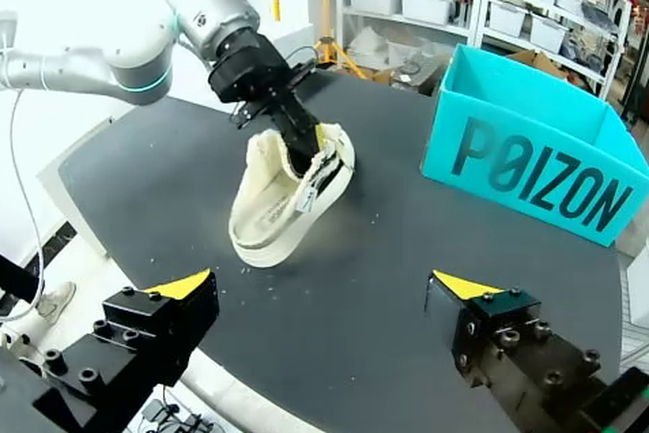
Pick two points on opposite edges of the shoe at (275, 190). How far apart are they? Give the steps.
Real size ~ 12.2 cm
Edge pixels: (241, 182), (329, 204)
Size in pixels = sqrt((329 - 241)**2 + (204 - 182)**2) = 91 px
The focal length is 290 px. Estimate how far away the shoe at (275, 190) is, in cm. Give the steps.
Distance = focal length * real size / size in pixels = 290 * 12.2 / 91 = 38.9 cm
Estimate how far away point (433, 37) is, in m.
2.186
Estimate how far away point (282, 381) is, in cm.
23.4
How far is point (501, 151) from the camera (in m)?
0.347
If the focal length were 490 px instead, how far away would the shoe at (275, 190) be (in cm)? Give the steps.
Distance = focal length * real size / size in pixels = 490 * 12.2 / 91 = 65.7 cm
